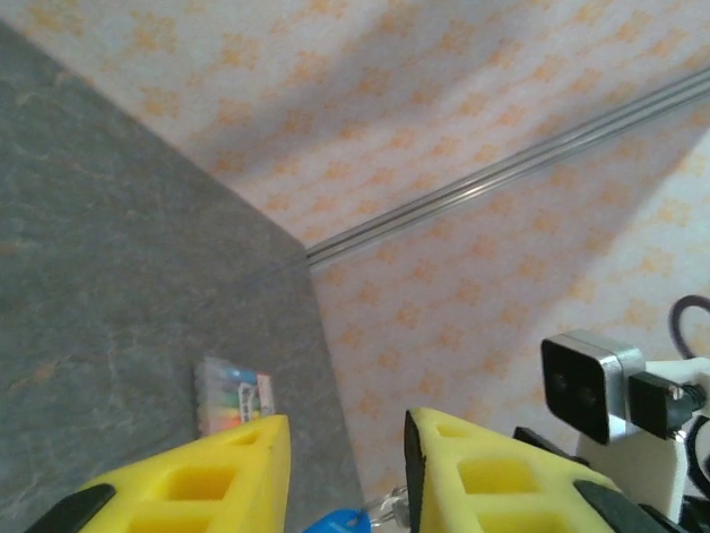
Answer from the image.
Tell me: the point at [495, 63] or the grey stone-patterned tabletop @ [92, 278], which is nearer the camera? Reply in plain English.

Looking at the point at [495, 63] and the grey stone-patterned tabletop @ [92, 278], the camera sits closer to the grey stone-patterned tabletop @ [92, 278].

What's the camera's distance to the point at [158, 14]? Reply in plain English.

Seen from the camera, the point at [158, 14] lies at a depth of 47.1 centimeters.

please estimate depth for the point at [76, 367]
Reply in plain English.

Measured from the camera, the point at [76, 367] is 35.2 centimeters away.

From this vantage point, how far off is the point at [241, 395]? Reply in plain English.

The point at [241, 395] appears at a camera distance of 50.5 centimeters.

what is distance of the point at [388, 80] to the camera
Reply in plain English.

The z-distance from the camera to the point at [388, 80] is 63.6 centimeters.

